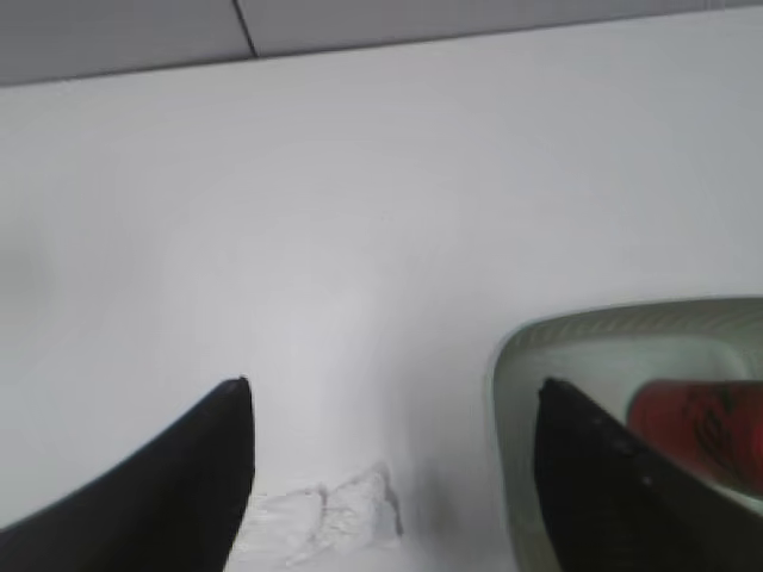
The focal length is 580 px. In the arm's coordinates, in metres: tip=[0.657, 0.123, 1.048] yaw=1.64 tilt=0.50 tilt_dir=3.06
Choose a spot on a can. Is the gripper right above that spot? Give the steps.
Can: pixel (698, 411)
Spot straight below the gripper: (354, 374)
Error right in the image ≈ 0.188 m
Error up in the image ≈ -0.015 m
Image right, in the arm's axes = (cos(yaw), sin(yaw)) = (cos(1.64), sin(1.64)) = (-0.069, 0.998)
Image up, in the arm's axes = (-sin(yaw), cos(yaw)) = (-0.998, -0.069)
Move = error right · image right + error up · image up = 0.188 · (-0.069, 0.998) + (-0.015) · (-0.998, -0.069) = (0.002, 0.189) m
New position = tip + move = (0.657, 0.123) + (0.002, 0.189) = (0.659, 0.312) m
Length of the move = √(0.002² + 0.189²) = 0.189 m
Lined up (within 0.02 m)? 0.189 ≥ 0.02, so no
